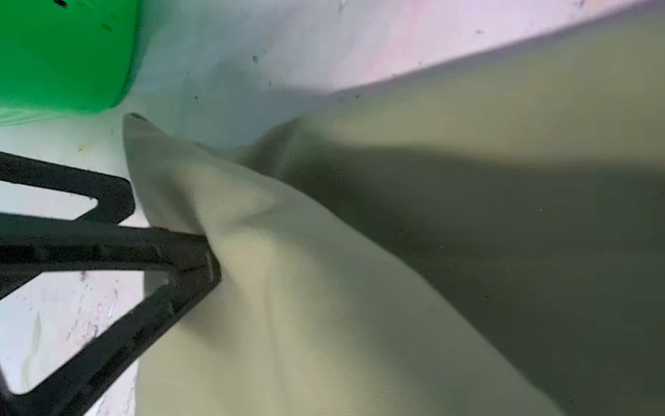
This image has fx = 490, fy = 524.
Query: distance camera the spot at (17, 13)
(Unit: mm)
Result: 231 millimetres
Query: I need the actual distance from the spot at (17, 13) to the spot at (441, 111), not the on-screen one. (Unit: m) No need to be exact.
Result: 0.20 metres
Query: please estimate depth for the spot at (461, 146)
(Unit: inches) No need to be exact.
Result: 5 inches
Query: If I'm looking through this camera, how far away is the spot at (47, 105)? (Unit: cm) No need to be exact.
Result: 27 centimetres
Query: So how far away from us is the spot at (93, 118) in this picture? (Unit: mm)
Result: 315 millimetres
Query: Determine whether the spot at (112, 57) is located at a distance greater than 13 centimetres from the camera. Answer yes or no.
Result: Yes
